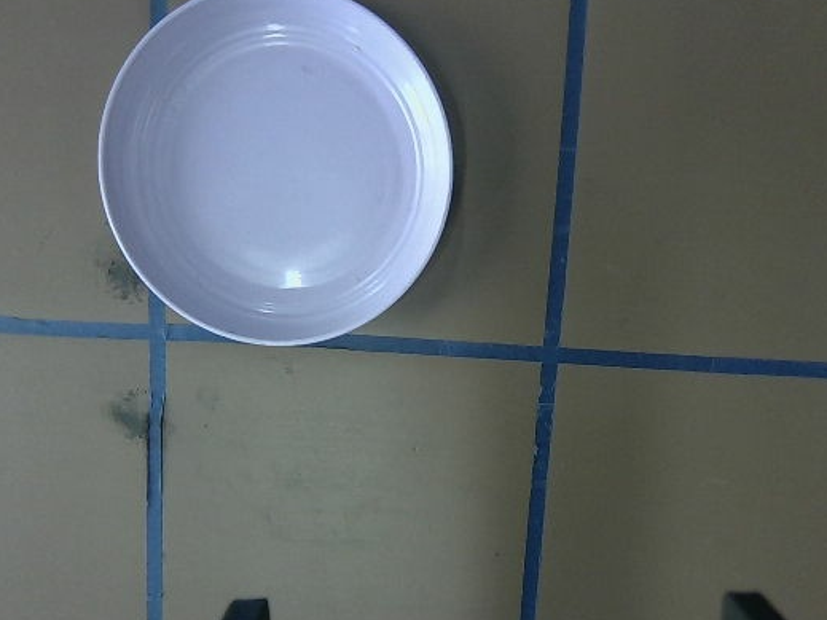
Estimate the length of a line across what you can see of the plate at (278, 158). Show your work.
Actual span: about 19.7 cm
Edges: (99, 162), (451, 162)
Span in the image = 451 - 99 = 352 px
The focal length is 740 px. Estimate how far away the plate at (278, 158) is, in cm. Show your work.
Distance from the camera = focal length * actual span / span in the image = 740 * 19.7 / 352 = 41.4 cm
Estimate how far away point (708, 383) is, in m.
0.448
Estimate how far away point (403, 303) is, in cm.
44.5
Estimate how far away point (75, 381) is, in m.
0.457
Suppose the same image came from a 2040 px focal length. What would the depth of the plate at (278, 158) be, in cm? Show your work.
Distance from the camera = focal length * actual span / span in the image = 2040 * 19.7 / 352 = 114.2 cm
